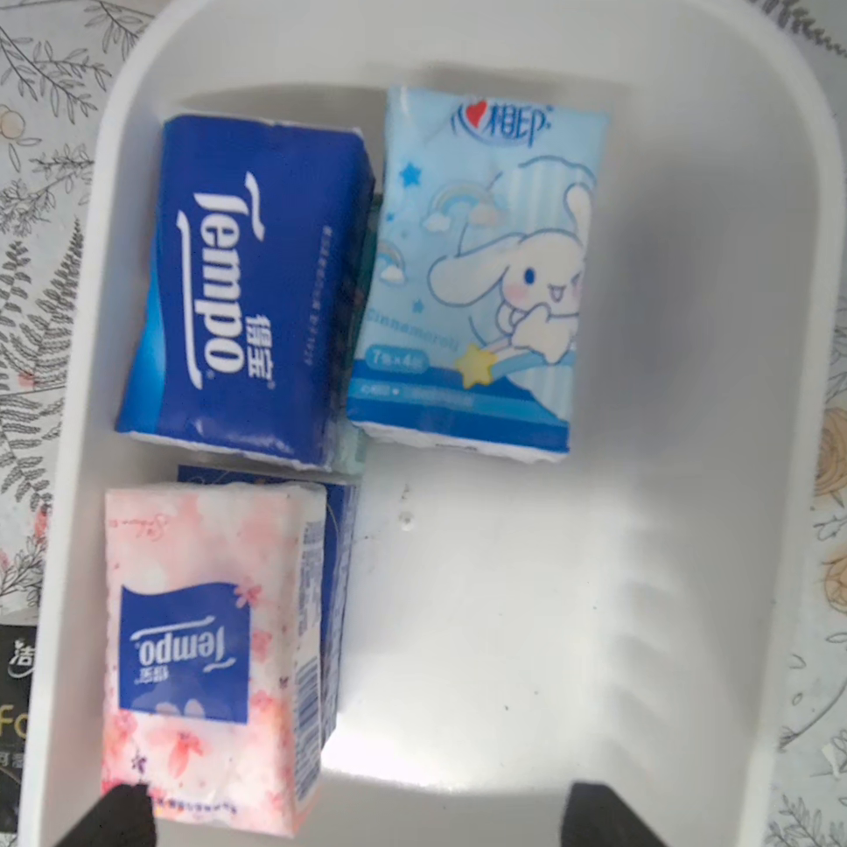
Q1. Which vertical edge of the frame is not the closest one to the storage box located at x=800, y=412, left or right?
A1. Left

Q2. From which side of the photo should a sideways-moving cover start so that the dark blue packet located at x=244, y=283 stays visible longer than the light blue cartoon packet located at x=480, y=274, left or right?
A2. Right

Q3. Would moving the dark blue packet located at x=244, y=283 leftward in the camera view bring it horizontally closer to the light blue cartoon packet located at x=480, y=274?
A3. No

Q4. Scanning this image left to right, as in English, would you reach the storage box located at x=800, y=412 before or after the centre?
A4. After

